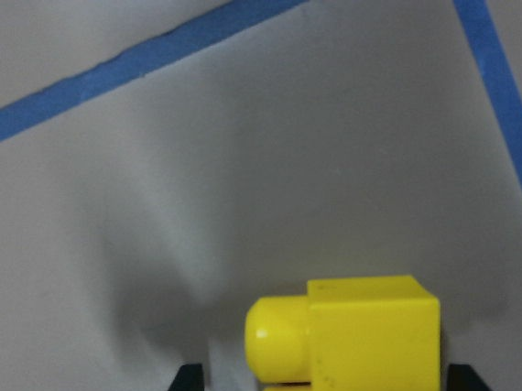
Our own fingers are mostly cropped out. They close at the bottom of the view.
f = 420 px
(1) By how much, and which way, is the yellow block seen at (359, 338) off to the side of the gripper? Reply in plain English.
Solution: I need to move sideways to line up with the yellow block seen at (359, 338), and the move is 7 millimeters to the right.
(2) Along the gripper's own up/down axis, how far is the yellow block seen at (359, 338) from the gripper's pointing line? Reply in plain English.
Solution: Looking through the wrist camera, the vertical separation between the gripper's forward line and the yellow block seen at (359, 338) is 26 millimeters up.
